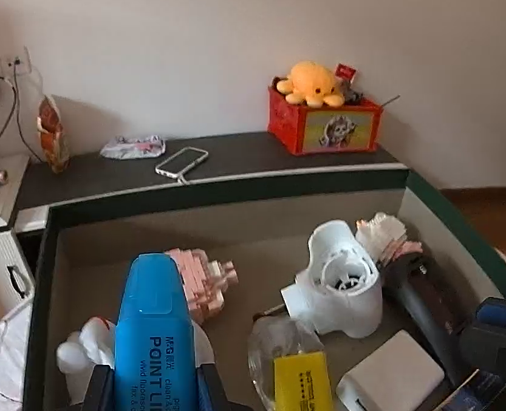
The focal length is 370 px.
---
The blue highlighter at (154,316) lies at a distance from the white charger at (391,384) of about 12.7 centimetres.
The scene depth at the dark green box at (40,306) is 14.7 centimetres.
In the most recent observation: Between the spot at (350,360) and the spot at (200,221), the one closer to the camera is the spot at (350,360).
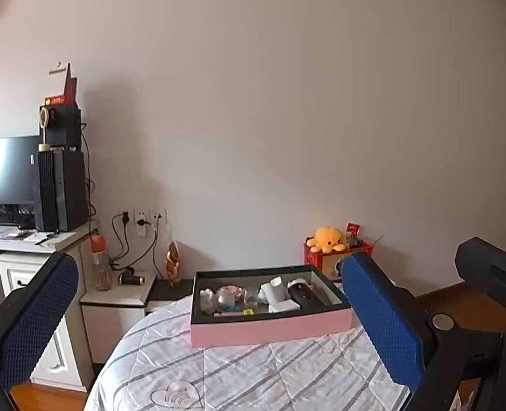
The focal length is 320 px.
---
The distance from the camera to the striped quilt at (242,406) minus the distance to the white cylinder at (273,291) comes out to -29.3 centimetres.
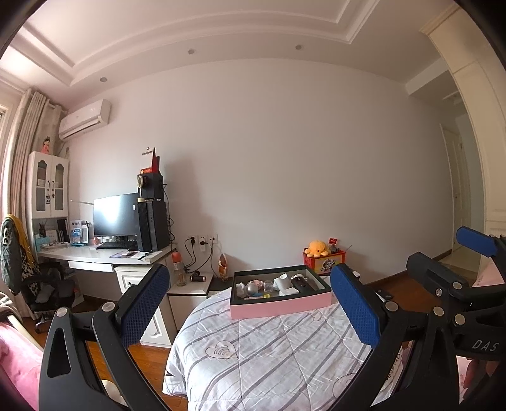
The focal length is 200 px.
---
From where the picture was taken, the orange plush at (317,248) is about 145.3 centimetres away.
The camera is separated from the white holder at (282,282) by 59.2 centimetres.
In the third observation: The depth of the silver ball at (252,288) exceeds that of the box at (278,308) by 11.6 centimetres.
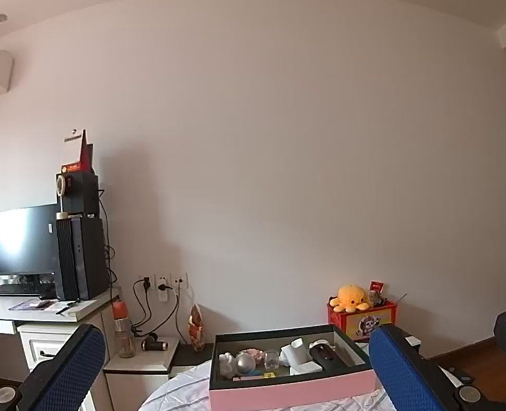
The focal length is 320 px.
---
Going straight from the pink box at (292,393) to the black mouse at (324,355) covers 14.5 centimetres.
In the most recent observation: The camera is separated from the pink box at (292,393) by 44.3 centimetres.
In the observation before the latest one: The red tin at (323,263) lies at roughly 143.3 centimetres from the camera.
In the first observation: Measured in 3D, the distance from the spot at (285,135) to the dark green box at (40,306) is 109.0 centimetres.
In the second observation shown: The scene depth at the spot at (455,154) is 187.4 centimetres.
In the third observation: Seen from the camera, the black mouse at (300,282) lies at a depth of 58.8 centimetres.
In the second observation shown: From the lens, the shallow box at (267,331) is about 51.3 centimetres away.
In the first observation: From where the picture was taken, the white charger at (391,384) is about 16.4 centimetres away.
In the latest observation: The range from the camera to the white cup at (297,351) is 57.8 centimetres.
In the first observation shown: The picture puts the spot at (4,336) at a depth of 18.5 centimetres.
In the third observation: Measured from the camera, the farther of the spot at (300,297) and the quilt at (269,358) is the spot at (300,297).
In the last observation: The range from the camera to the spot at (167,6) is 172.0 centimetres.
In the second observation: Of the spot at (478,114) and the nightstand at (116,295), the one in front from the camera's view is the nightstand at (116,295).
